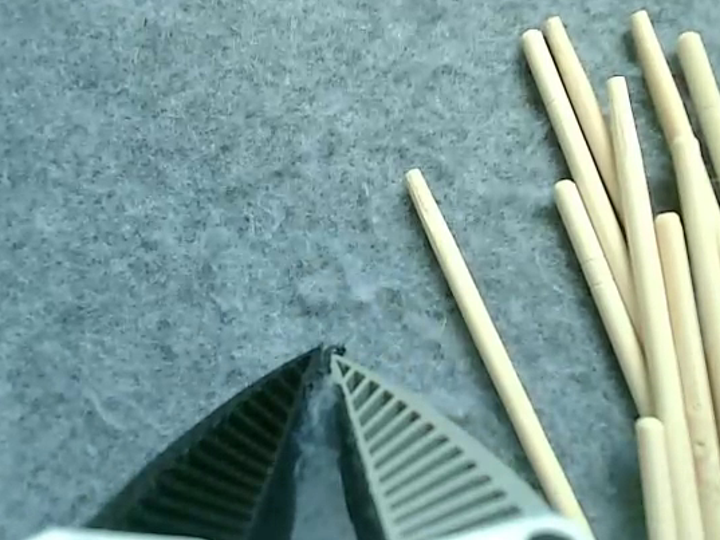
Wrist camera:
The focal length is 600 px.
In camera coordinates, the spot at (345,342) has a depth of 145 mm.
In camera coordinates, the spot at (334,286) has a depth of 148 mm.
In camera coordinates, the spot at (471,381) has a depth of 141 mm.
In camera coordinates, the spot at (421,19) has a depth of 160 mm.
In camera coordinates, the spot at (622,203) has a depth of 140 mm.
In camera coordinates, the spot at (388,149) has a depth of 154 mm.
